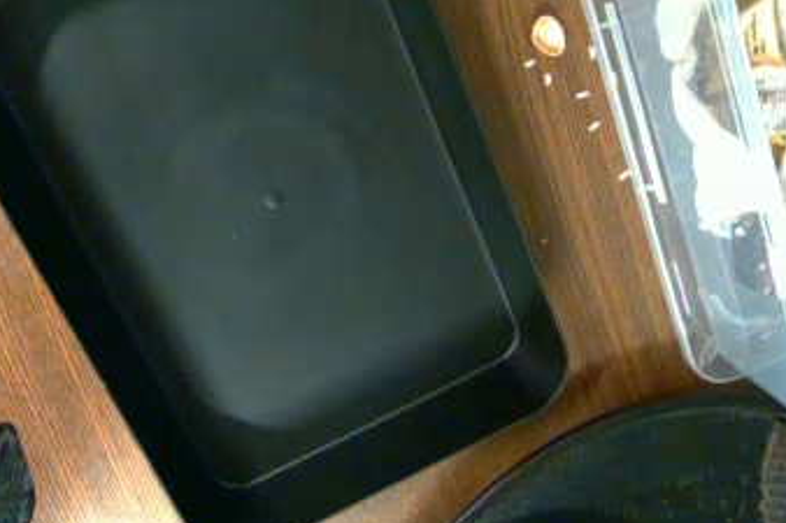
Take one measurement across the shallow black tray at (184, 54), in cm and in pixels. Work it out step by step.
True span ≈ 19.9 cm
Edge pixels: (48, 280), (471, 111)
Span in pixels = sqrt((471 - 48)^2 + (280 - 111)^2) = 456 px
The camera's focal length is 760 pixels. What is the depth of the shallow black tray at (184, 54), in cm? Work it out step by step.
Depth = focal length * true span / span in pixels = 760 * 19.9 / 456 = 33.2 cm
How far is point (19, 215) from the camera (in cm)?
31.1
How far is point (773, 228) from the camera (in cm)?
28.9
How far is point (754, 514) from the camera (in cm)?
43.8
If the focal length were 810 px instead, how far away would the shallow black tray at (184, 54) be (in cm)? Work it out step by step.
Depth = focal length * true span / span in pixels = 810 * 19.9 / 456 = 35.3 cm
